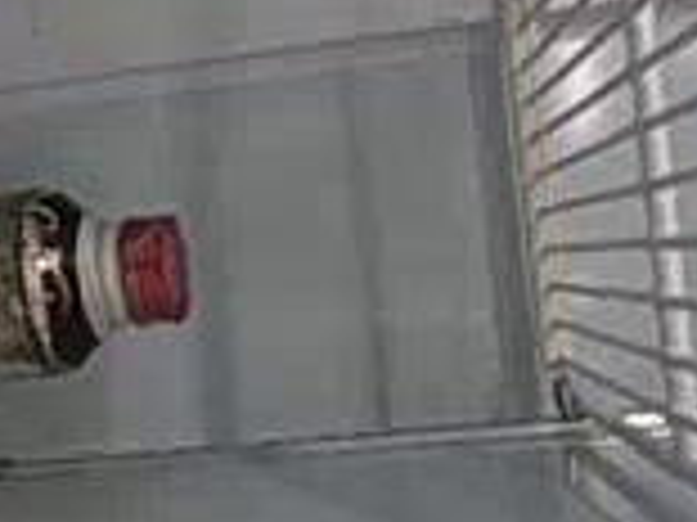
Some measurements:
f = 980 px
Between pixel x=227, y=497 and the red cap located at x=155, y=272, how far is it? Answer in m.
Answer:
Close to 0.103 m.
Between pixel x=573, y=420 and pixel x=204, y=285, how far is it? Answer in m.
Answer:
Close to 0.184 m.
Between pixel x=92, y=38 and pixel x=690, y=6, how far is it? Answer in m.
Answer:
Close to 0.286 m.
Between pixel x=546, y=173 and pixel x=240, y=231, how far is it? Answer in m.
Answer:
Close to 0.148 m.
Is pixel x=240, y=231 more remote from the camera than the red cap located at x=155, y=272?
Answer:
yes
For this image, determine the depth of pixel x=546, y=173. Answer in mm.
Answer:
The camera is 441 mm from pixel x=546, y=173.
